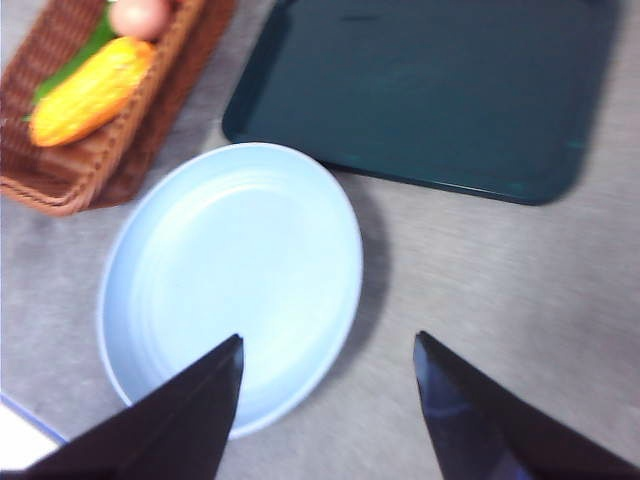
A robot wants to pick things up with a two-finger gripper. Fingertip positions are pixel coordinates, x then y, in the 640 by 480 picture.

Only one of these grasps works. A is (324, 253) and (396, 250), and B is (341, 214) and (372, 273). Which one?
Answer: A

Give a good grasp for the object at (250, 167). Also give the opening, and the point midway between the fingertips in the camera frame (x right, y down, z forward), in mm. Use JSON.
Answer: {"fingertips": [[272, 195], [292, 146]], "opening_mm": 41, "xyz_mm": [-33, -50, 331]}

